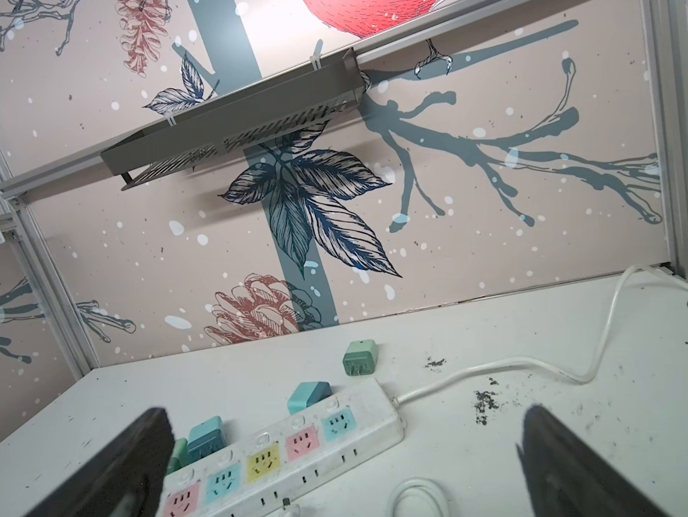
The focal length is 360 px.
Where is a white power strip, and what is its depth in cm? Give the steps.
Position in the image: (226, 490)
Opposite edges: (254, 433), (286, 497)
Span in the image = √((286 - 254)² + (497 - 433)²) = 72 px
Physical span ≈ 7.7 cm
Depth = focal length × physical span / span in the image = 360 × 7.7 / 72 = 38.5 cm
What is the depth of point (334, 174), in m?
0.645
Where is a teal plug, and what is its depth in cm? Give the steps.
Position in the image: (311, 391)
Opposite edges: (287, 404), (328, 383)
Span in the image = √((328 - 287)² + (404 - 383)²) = 46 px
Physical span ≈ 5.7 cm
Depth = focal length × physical span / span in the image = 360 × 5.7 / 46 = 44.6 cm
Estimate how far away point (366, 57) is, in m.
0.534
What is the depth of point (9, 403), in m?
0.712
